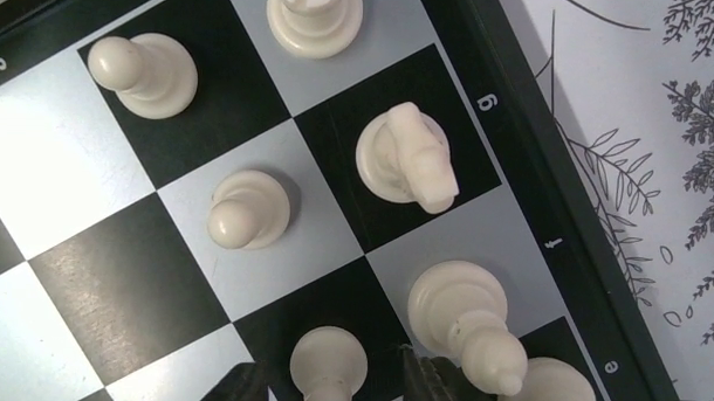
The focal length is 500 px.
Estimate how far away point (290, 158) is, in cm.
10.1
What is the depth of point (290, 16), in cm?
8.7
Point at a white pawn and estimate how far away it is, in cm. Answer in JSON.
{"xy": [328, 368], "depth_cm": 10.2}
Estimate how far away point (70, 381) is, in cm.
10.7
